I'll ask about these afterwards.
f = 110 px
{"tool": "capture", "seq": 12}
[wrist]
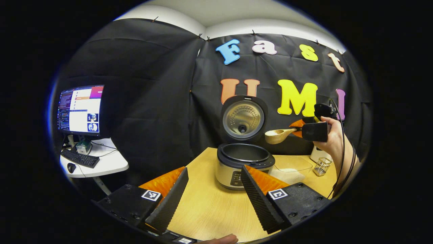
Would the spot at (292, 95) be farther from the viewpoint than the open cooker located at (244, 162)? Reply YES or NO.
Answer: YES
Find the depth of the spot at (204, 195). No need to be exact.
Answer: 28 cm
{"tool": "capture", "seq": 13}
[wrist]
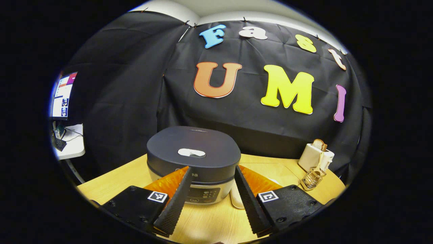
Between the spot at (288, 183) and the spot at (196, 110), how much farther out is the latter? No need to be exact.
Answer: 37 cm
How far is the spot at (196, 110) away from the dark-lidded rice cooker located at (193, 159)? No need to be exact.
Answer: 53 cm
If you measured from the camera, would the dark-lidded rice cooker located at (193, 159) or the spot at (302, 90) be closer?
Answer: The dark-lidded rice cooker located at (193, 159)
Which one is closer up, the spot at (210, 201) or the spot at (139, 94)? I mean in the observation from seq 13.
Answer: The spot at (210, 201)
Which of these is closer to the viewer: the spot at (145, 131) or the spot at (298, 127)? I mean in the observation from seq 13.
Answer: The spot at (298, 127)
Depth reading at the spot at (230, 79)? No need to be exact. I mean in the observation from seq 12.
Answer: 83 cm
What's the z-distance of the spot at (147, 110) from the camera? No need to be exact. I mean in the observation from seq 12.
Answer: 68 cm
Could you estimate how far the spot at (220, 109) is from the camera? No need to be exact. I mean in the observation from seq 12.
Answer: 83 cm
